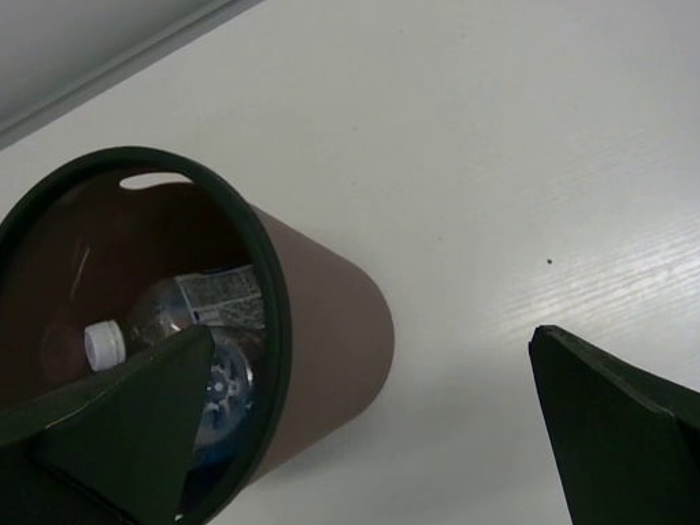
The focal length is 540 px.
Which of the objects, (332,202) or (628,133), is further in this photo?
(332,202)

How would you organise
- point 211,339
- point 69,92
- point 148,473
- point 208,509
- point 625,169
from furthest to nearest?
point 69,92 → point 625,169 → point 208,509 → point 211,339 → point 148,473

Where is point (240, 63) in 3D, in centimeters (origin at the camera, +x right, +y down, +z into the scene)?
(-11.3, -20.6, 56.2)

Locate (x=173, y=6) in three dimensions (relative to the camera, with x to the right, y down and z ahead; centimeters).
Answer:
(-19.8, -28.7, 61.0)

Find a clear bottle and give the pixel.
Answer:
[186, 313]

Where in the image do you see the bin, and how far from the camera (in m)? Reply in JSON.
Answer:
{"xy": [321, 336], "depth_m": 0.316}

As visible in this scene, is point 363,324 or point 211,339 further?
point 363,324

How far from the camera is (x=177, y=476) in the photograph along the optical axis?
4.95 inches

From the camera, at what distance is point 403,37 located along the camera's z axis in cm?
50.1

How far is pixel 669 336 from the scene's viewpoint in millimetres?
390

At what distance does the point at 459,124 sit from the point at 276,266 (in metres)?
0.279

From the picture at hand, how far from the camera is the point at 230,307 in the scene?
0.376m

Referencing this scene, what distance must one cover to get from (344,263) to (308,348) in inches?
5.87

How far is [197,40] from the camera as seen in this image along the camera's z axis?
1.926 ft

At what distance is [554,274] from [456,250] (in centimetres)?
8.2

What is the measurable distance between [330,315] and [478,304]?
0.524 ft

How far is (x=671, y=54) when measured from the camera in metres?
0.415

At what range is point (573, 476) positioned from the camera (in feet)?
0.385

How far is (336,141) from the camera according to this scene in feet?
1.673
